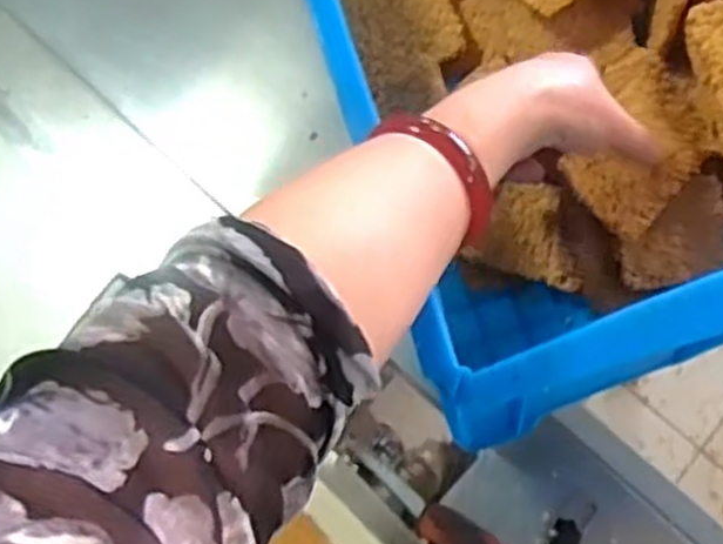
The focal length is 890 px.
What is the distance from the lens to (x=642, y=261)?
1.702ft

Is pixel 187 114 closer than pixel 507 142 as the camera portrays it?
No

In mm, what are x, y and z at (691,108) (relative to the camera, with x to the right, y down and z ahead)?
(223, -109, 571)

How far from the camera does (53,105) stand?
32.40 inches

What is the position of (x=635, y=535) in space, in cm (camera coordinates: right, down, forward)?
(18.6, 17.6, 60.6)

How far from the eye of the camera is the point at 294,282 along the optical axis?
0.311 meters

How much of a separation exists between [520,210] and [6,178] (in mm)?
475

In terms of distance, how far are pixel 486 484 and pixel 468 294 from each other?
0.140 m

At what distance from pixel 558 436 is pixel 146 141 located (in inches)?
17.70

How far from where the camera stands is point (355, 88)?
1.662 feet

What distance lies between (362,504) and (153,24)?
1.646ft

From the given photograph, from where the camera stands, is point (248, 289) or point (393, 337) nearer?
point (248, 289)

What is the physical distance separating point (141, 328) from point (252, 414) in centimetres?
4.4

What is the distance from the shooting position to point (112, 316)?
293 mm

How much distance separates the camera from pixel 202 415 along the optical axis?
291 millimetres

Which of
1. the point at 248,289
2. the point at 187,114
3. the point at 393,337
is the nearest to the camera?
the point at 248,289

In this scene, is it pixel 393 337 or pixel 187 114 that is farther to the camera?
pixel 187 114

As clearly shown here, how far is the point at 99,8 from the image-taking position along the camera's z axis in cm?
87.1

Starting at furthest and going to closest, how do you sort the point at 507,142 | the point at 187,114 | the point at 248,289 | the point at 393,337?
the point at 187,114
the point at 507,142
the point at 393,337
the point at 248,289

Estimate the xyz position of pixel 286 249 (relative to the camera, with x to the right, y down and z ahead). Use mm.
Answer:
(-24, -8, 314)

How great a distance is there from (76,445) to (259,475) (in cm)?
6.3

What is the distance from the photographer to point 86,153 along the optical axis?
0.826 m

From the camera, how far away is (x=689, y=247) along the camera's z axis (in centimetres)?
53.5
